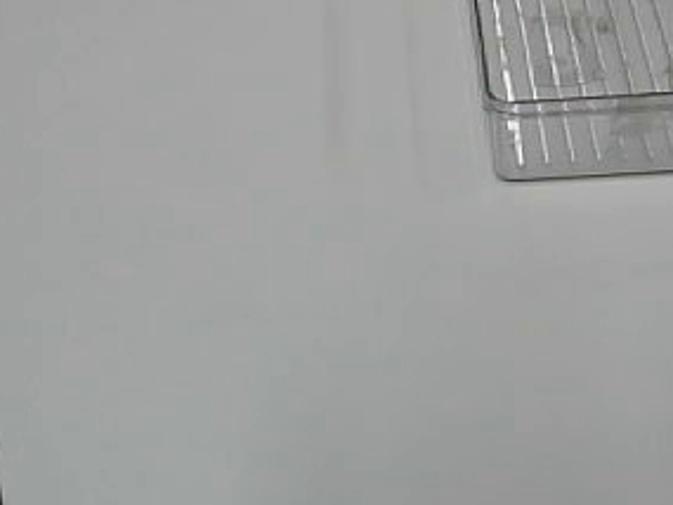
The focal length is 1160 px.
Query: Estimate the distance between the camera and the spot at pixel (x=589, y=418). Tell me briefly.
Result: Somewhere near 402 millimeters.
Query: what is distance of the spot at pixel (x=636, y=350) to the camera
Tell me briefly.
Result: Close to 418 millimeters.
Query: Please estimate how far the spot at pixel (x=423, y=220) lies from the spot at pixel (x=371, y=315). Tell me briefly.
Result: My estimate is 50 millimeters.
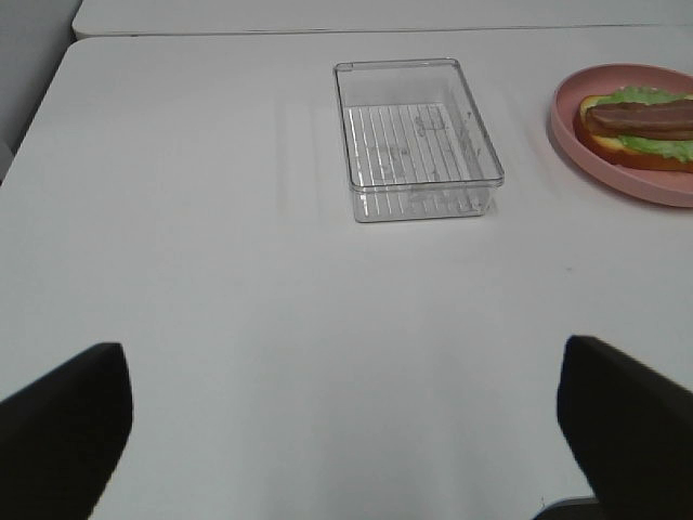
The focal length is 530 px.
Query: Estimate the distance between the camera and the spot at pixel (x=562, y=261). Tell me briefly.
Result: Somewhere near 454 millimeters.
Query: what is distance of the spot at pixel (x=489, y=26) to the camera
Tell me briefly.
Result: Close to 703 millimeters.
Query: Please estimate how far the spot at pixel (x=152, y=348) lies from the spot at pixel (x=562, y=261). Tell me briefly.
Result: My estimate is 337 millimeters.
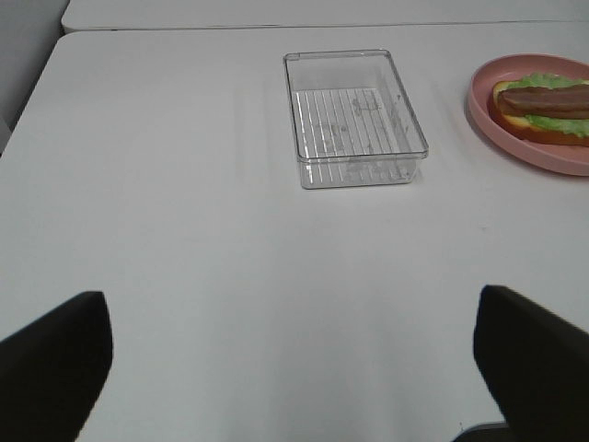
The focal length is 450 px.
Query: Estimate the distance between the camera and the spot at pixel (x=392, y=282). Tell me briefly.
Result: Somewhere near 408 millimeters.
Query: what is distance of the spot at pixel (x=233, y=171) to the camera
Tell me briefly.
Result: Close to 496 millimeters.
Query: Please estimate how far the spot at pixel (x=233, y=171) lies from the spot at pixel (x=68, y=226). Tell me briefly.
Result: My estimate is 171 millimeters.
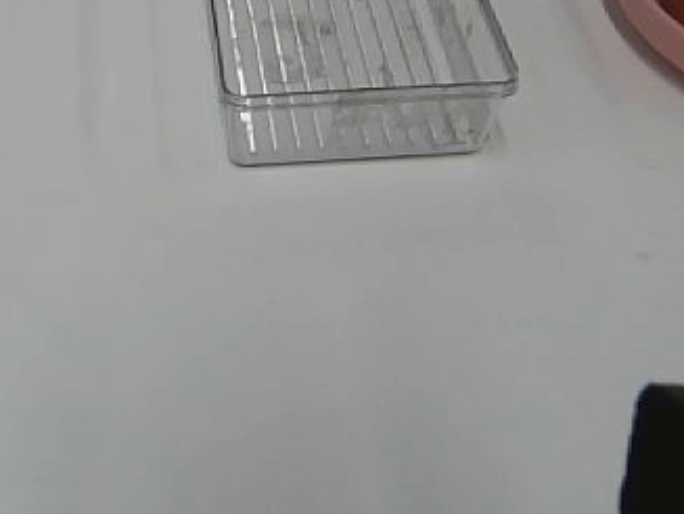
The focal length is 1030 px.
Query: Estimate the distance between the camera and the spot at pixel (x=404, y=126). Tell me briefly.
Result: Somewhere near 472 millimeters.
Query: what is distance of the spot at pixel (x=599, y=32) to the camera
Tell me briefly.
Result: Close to 559 millimeters.
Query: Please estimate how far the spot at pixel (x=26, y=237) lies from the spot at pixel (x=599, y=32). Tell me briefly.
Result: My estimate is 316 millimeters.
